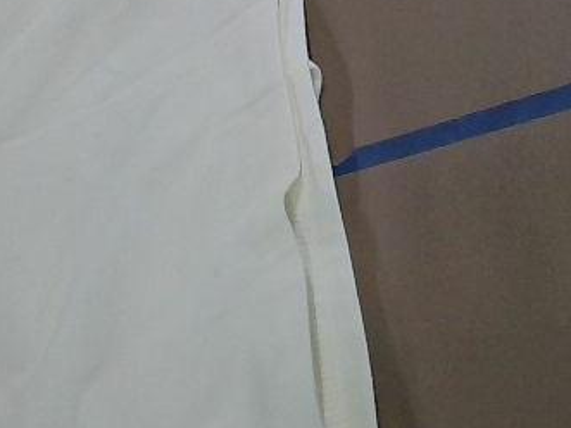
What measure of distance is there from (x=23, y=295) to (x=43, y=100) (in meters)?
0.108

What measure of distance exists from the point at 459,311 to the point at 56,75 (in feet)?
0.876

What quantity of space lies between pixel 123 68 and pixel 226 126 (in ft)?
0.277

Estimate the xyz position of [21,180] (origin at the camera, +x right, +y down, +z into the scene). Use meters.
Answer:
(-0.133, -0.018, 0.425)

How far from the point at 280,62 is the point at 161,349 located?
0.132 m

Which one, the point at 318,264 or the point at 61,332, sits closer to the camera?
the point at 318,264

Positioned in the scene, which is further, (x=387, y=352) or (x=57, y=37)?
(x=57, y=37)

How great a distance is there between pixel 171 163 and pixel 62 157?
0.072 meters

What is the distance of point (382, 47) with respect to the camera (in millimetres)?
331

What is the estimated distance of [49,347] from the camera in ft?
1.221

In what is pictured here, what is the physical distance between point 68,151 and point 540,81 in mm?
240

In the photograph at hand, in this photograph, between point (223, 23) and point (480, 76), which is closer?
point (480, 76)

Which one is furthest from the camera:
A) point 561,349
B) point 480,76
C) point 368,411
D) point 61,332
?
point 61,332

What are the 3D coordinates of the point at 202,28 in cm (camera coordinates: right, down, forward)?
(-4.0, -9.0, 39.0)

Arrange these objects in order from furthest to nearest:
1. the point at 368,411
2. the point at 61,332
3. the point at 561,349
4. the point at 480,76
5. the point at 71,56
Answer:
the point at 71,56, the point at 61,332, the point at 480,76, the point at 368,411, the point at 561,349

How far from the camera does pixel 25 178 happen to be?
16.69 inches

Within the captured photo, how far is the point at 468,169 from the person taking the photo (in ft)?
0.957

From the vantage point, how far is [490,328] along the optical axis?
0.269m

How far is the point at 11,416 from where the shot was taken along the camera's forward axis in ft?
1.219

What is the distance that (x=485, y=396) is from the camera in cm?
26.3

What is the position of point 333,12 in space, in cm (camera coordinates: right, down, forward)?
(2.1, -9.0, 35.1)

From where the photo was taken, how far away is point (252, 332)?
31.5cm

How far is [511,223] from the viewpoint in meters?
0.276
